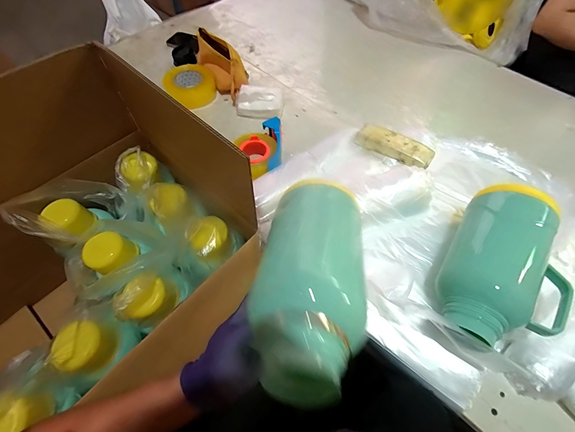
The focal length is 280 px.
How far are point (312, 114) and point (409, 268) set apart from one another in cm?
48.9

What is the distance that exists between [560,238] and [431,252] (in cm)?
23.9

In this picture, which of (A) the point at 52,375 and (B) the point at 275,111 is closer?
(A) the point at 52,375

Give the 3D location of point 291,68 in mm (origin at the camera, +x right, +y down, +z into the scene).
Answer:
(11, -459, 877)

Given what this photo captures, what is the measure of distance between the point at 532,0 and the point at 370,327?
125.2 centimetres

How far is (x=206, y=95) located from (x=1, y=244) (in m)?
0.589

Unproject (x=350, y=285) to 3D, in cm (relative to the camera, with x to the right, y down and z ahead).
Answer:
(6.8, 7.5, 30.5)

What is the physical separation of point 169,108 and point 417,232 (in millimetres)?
646

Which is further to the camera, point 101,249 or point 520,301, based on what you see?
point 101,249

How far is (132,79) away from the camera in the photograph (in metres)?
0.607

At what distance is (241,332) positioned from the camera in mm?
336

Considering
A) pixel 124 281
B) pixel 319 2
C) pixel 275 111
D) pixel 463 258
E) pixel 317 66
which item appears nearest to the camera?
pixel 463 258

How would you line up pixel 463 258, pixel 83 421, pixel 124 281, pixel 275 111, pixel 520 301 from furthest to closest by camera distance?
pixel 275 111 → pixel 124 281 → pixel 463 258 → pixel 520 301 → pixel 83 421

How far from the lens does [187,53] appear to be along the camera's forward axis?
0.869m

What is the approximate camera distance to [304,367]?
242 millimetres

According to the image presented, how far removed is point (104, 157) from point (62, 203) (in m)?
0.141

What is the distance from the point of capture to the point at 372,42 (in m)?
0.946

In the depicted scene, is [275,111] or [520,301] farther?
[275,111]

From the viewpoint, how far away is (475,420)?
432mm

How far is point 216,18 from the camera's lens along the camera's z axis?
3.414 feet

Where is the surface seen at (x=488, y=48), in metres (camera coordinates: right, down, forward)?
(0.779, -0.648, 1.093)

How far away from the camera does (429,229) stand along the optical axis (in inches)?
21.88

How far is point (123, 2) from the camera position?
3.545ft
